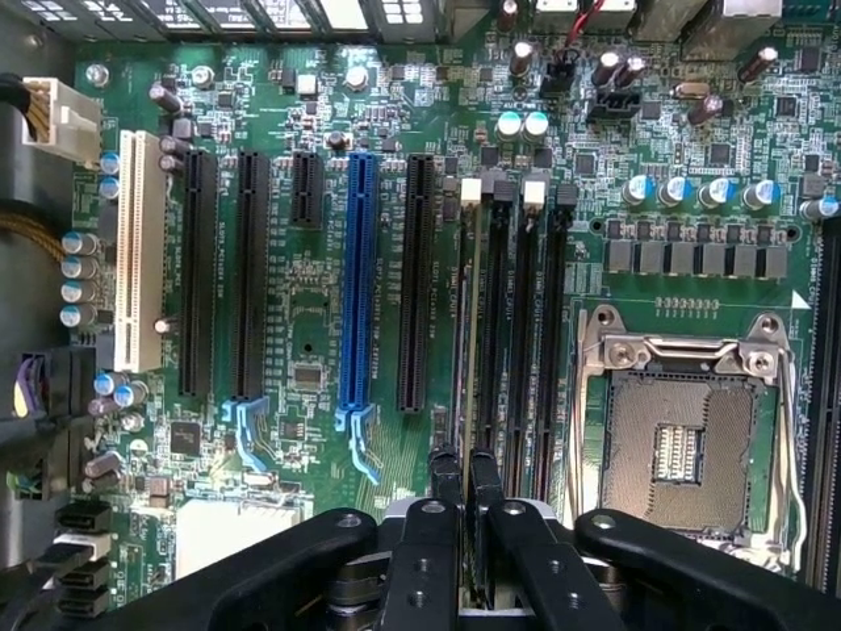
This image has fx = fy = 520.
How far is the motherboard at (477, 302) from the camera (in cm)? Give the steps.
Physical size: about 27.1 cm
Opposite edges: (65, 321), (818, 287)
Size in the image = sqrt((818 - 65)^2 + (321 - 287)^2) = 754 px
Distance = focal length * physical size / size in the image = 520 * 27.1 / 754 = 18.7 cm
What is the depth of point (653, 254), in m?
0.18
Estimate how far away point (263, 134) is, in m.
0.19
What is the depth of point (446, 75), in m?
0.18
